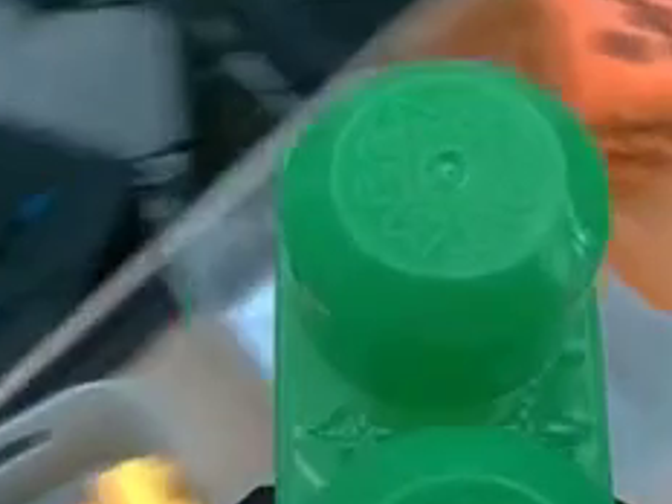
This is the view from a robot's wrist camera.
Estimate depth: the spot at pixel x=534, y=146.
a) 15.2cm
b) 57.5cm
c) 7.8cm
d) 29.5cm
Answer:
c)
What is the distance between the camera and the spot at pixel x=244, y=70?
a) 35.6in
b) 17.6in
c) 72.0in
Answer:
a)
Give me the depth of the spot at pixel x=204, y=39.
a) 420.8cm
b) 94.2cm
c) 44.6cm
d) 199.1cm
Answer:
b)
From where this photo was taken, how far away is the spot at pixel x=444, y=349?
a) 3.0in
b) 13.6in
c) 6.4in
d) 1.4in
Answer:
a)
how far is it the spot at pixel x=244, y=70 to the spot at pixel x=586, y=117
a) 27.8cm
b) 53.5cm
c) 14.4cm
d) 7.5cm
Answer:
b)
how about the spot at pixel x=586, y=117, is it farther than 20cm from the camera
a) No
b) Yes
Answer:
b)
